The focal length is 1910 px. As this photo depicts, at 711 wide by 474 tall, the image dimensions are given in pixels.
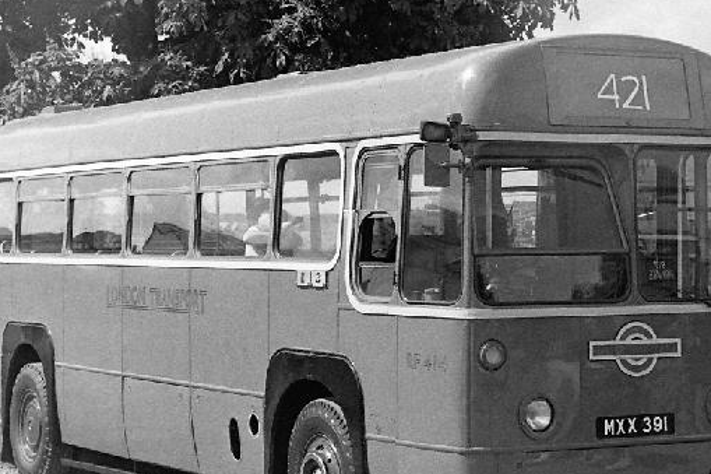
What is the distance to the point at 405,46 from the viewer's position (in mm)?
24833

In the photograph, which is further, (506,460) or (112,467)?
(112,467)

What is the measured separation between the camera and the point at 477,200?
996 cm

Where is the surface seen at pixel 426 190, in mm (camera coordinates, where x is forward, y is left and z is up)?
(10294, -384, 248)

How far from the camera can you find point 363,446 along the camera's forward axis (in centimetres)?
1076

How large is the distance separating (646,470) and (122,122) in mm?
5430

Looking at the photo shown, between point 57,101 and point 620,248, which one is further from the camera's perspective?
point 57,101

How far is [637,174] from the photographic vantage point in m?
10.4

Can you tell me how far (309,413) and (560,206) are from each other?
6.99ft

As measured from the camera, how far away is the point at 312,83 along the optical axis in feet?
38.7

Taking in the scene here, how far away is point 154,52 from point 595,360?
15.8 meters

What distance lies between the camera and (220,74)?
24.3 m

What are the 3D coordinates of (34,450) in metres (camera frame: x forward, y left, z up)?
(15.23, 2.57, -1.71)

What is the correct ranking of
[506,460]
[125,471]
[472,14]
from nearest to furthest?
[506,460], [125,471], [472,14]

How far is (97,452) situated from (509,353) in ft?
19.5

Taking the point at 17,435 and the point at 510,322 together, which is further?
the point at 17,435

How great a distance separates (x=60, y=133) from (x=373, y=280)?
5088 millimetres

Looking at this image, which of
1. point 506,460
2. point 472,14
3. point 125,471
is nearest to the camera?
point 506,460

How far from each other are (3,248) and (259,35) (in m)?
8.59

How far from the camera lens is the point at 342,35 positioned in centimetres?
2428

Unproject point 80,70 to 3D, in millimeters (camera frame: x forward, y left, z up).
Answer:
(25069, 3602, 2175)

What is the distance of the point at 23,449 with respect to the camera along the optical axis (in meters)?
15.4

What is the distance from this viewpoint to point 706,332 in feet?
34.7
